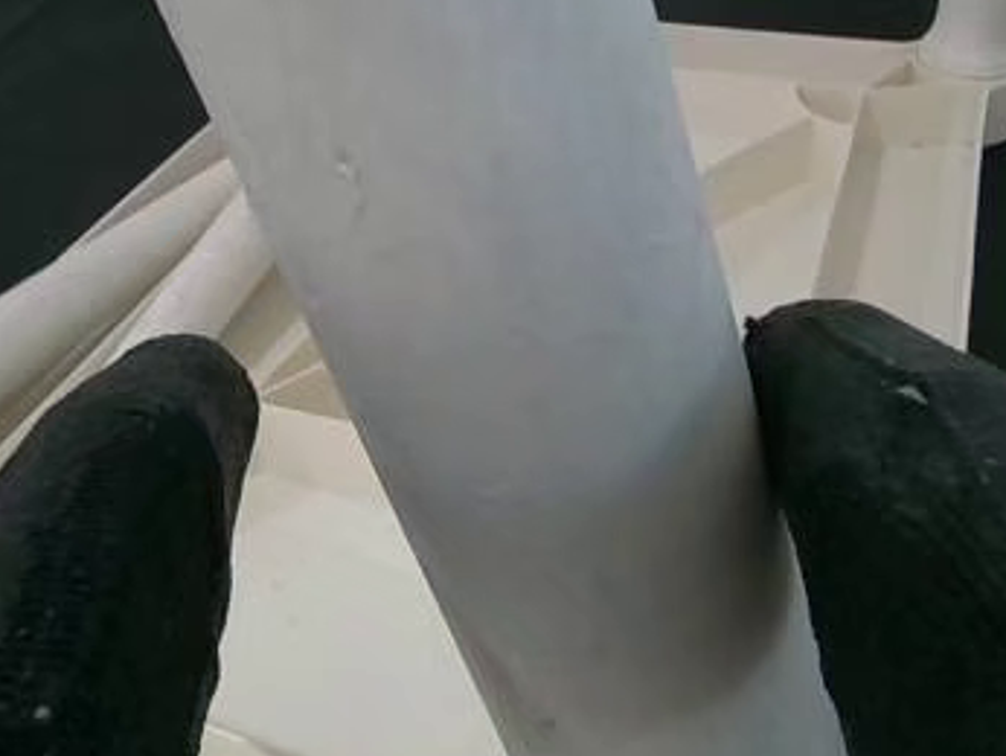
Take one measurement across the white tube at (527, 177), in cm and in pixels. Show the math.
Physical span ≈ 3.0 cm
Opposite edges: (291, 285), (675, 111)
Apparent span = √((675 - 291)² + (285 - 111)²) = 422 px
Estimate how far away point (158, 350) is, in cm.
9.5
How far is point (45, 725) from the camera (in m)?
0.062
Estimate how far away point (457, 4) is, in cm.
7.2
